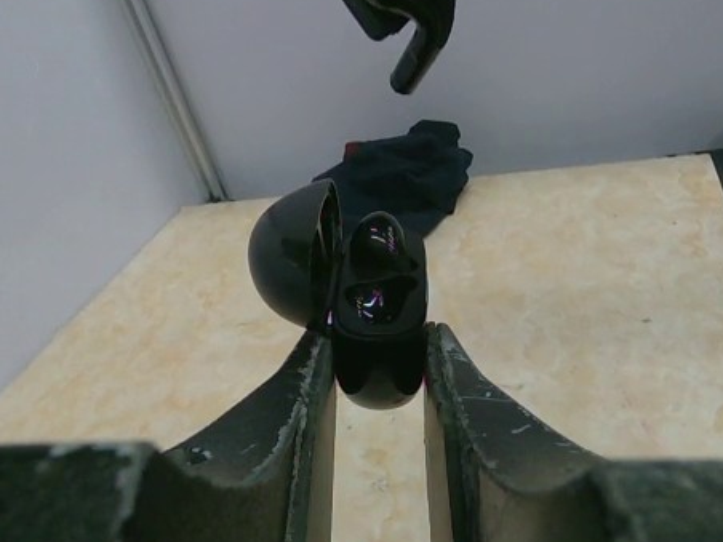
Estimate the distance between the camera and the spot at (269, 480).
The distance between the lens and the spot at (269, 480) is 7 centimeters.
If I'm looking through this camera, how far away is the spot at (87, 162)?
The z-distance from the camera to the spot at (87, 162) is 77 centimeters.
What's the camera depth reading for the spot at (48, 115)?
In camera coordinates, the spot at (48, 115) has a depth of 72 centimeters.
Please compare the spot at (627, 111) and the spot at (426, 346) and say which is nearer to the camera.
From the camera's viewpoint, the closer of the spot at (627, 111) and the spot at (426, 346) is the spot at (426, 346).
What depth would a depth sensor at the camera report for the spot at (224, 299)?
The spot at (224, 299) is at a depth of 69 centimeters.
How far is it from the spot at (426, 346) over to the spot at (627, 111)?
The spot at (627, 111) lies at a distance from the spot at (426, 346) of about 72 centimeters.
